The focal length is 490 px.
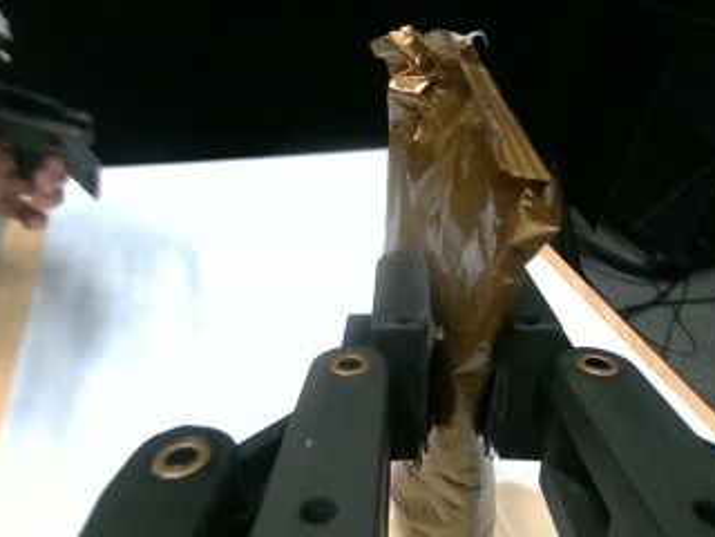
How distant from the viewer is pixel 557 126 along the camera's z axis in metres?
1.517

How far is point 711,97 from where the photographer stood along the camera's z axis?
1.233m

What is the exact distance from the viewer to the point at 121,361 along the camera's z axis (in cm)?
39.5

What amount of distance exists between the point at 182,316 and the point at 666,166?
148.2 cm

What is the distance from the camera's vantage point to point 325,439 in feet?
0.187

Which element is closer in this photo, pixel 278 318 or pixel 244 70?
pixel 278 318

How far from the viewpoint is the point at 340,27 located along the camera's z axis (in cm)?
114.3

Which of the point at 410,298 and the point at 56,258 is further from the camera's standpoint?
the point at 56,258

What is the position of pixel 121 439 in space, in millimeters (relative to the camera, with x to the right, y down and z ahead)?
(-160, 117, 343)

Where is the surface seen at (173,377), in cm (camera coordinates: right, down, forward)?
(-14.1, 8.4, 38.6)

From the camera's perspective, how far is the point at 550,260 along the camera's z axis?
541 mm

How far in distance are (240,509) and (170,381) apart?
0.349m

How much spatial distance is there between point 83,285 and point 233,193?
0.201m

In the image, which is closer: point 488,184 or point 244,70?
point 488,184

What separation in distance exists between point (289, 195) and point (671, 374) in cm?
45.4

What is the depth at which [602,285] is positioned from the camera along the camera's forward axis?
1.539m

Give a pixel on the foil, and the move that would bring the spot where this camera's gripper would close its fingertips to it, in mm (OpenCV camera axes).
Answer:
(468, 240), offset (0, -11, -33)

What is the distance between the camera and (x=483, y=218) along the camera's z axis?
0.243 feet
